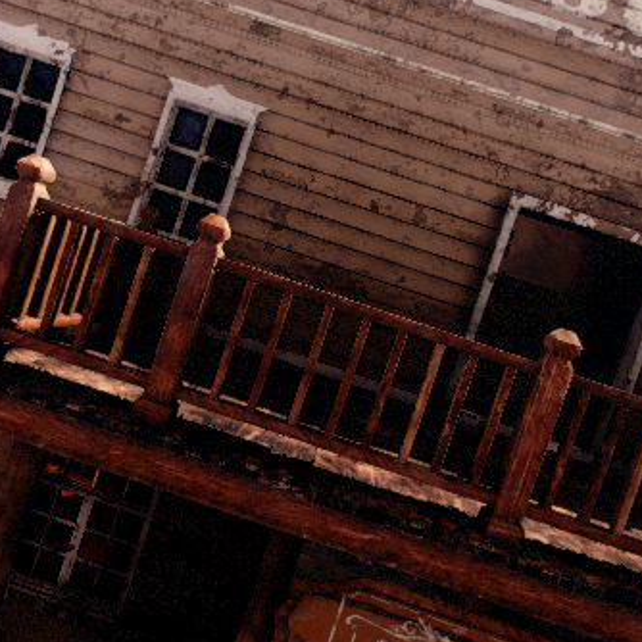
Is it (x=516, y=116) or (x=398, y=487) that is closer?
(x=398, y=487)

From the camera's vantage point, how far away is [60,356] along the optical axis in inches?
127

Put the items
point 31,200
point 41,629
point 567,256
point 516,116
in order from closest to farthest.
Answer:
point 31,200 → point 516,116 → point 41,629 → point 567,256

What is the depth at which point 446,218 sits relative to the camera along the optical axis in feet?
20.3

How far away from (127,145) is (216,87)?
1.08m

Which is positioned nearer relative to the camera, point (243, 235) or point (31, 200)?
point (31, 200)

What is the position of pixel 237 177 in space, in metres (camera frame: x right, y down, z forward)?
(-0.84, -1.46, 6.22)

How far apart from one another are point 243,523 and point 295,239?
2.99m

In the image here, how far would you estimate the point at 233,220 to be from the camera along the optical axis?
20.6 ft

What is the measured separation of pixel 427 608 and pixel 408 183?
423cm

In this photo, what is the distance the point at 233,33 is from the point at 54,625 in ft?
21.1

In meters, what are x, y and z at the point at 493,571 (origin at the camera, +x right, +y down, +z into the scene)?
(0.85, 1.23, 3.04)

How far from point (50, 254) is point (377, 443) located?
253cm

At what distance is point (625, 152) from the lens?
20.0 feet

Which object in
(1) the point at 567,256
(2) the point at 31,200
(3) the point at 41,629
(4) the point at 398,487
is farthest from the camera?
(1) the point at 567,256

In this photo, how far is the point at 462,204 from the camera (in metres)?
6.18

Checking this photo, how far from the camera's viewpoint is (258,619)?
3.65m

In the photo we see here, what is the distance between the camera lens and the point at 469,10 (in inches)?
239

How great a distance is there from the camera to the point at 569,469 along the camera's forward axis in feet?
19.8

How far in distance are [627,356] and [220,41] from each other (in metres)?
5.22

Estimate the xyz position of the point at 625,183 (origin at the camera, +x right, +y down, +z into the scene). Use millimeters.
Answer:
(3061, -1383, 6111)

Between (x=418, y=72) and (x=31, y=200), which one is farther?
(x=418, y=72)

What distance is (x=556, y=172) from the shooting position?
6121 mm
